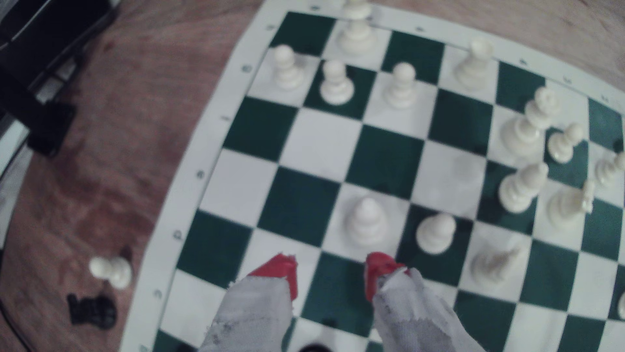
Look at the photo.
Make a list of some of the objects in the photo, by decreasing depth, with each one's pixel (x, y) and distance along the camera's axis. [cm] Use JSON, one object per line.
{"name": "black metal stand", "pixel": [48, 124], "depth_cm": 23.4}
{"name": "white chess piece", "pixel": [359, 37], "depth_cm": 23.1}
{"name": "white chess piece", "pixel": [287, 76], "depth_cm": 22.9}
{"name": "white chess piece", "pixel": [336, 88], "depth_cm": 22.4}
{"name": "green and white chessboard", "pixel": [319, 154], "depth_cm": 22.2}
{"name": "white chess piece", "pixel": [401, 93], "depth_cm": 21.8}
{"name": "white chess piece", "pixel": [471, 73], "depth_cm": 21.7}
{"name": "white chess piece", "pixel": [560, 146], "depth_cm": 20.2}
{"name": "white chess piece", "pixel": [118, 271], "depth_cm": 20.1}
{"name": "white chess piece", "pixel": [522, 136], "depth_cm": 20.1}
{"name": "white chess piece", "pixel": [367, 224], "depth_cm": 19.8}
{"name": "white chess piece", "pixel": [606, 170], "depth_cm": 19.5}
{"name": "white chess piece", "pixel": [517, 191], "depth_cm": 19.2}
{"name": "black chess piece", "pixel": [100, 311], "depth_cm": 18.9}
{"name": "white chess piece", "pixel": [565, 208], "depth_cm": 18.4}
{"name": "white chess piece", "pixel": [434, 234], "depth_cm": 17.9}
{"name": "white chess piece", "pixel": [489, 269], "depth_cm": 17.5}

